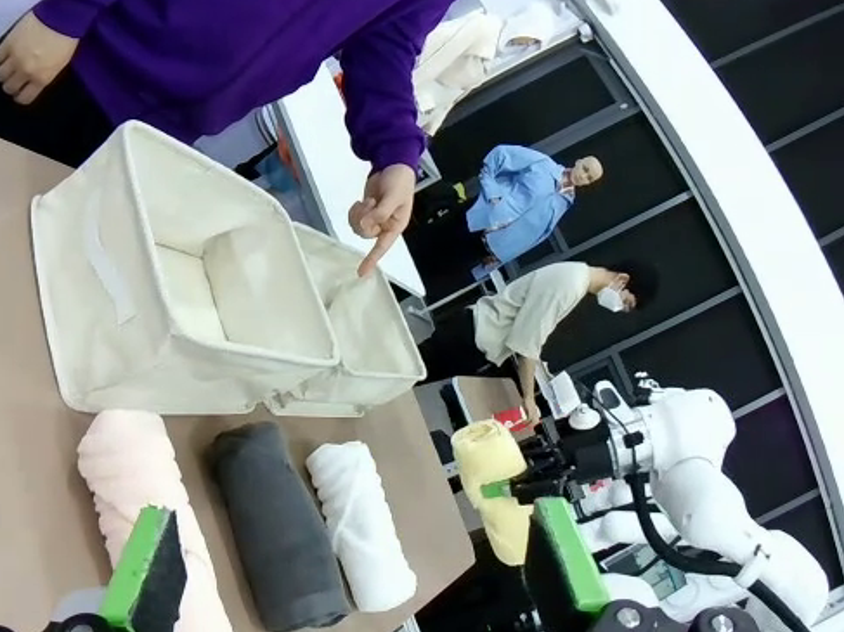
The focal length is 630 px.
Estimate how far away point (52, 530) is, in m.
0.42
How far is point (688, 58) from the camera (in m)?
3.77
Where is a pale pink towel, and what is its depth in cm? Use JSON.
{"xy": [127, 454], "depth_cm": 44.0}
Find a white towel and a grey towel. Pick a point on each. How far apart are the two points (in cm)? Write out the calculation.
White towel: at (380, 577), depth ≈ 69.7 cm
Grey towel: at (288, 558), depth ≈ 55.6 cm
Difference in the image plane ≈ 11.9 cm
Depth difference = 69.7 − 55.6 = 14.1 cm
Total distance = √(difference in the image plane² + depth difference²) = √(11.9² + 14.1²) = 18.5 cm
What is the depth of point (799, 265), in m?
3.41
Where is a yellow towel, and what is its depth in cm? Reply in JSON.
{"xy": [484, 447], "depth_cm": 77.5}
